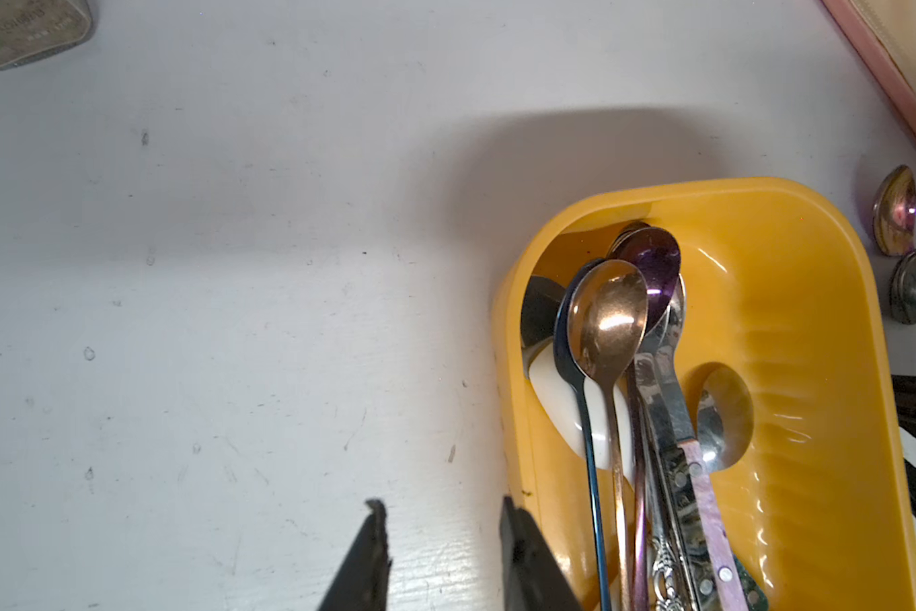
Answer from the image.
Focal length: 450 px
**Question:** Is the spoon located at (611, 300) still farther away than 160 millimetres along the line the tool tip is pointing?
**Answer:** No

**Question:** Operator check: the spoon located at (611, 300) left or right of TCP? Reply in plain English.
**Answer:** Pretty sure it's right.

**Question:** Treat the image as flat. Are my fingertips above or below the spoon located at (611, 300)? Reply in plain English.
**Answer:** The fingertips appear below the spoon located at (611, 300) in the image.

